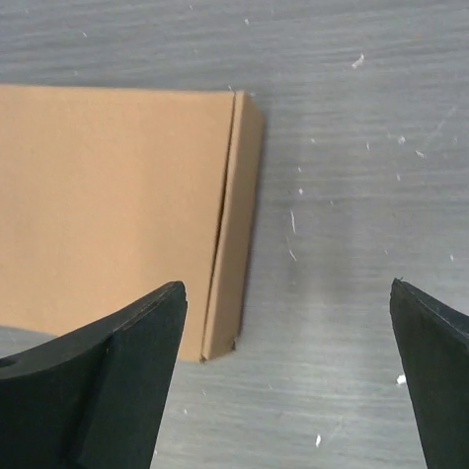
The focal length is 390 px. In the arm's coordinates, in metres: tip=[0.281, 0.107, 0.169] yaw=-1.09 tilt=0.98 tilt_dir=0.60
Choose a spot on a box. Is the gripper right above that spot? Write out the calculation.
Box: pixel (98, 207)
Where the gripper would land: (325, 283)
Gap right in the image ~ -0.151 m
Gap up in the image ~ 0.054 m
Image right, in the arm's axes = (cos(yaw), sin(yaw)) = (cos(-1.09), sin(-1.09)) = (0.462, -0.887)
Image up, in the arm's axes = (-sin(yaw), cos(yaw)) = (0.887, 0.462)
Move = gap right * image right + gap up * image up = -0.151 * (0.462, -0.887) + 0.054 * (0.887, 0.462) = (-0.022, 0.159) m
New position = tip + move = (0.281, 0.107) + (-0.022, 0.159) = (0.259, 0.266) m
Distance to move = sqrt((-0.022)**2 + 0.159**2) = 0.161 m
Lined up (within 0.02 m)? 0.161 >= 0.02, so no
